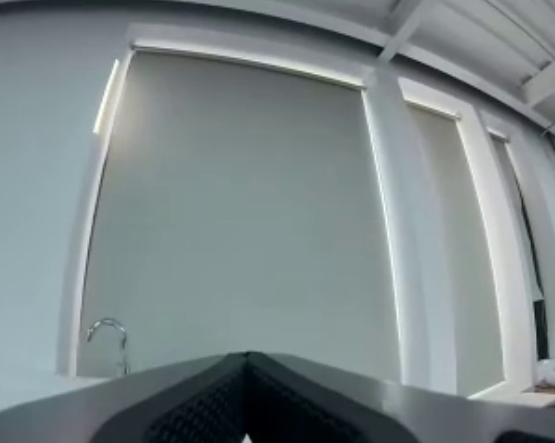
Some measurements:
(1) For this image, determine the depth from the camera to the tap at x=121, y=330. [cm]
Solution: It's about 80.0 centimetres away.
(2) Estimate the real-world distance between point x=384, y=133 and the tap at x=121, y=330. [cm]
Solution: Straight line: 171.7 centimetres.
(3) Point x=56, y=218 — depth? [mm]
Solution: It's roughly 871 millimetres from the lens.
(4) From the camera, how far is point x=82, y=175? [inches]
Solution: Looks like 37.6 inches.
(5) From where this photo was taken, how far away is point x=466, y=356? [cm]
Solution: That's 145.9 centimetres.
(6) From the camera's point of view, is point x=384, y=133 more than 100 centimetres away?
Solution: Yes.
